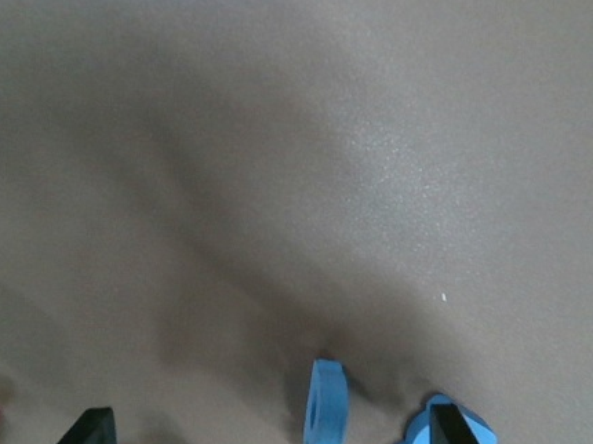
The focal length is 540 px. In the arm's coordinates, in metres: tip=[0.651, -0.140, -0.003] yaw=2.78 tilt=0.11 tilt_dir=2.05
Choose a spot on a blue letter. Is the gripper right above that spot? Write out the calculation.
Blue letter: at (323, 424)
Spot straight below the gripper: (273, 410)
Offset right in the picture ≈ 0.013 m
Offset up in the picture ≈ 0.007 m, after correcting for the viewing angle (in raw pixels, the point is below the landing spot)
Picture right, in the arm's axes = (cos(yaw), sin(yaw)) = (cos(2.78), sin(2.78)) = (-0.935, 0.354)
Picture up, in the arm's axes = (-sin(yaw), cos(yaw)) = (-0.354, -0.935)
Move = offset right × picture right + offset up × picture up = 0.013 × (-0.935, 0.354) + 0.007 × (-0.354, -0.935) = (-0.015, -0.002) m
New position = tip + move = (0.651, -0.140) + (-0.015, -0.002) = (0.636, -0.142) m
Length of the move = √((-0.015)² + (-0.002)²) = 0.015 m
Lined up (within 0.02 m)? 0.015 < 0.02, so yes
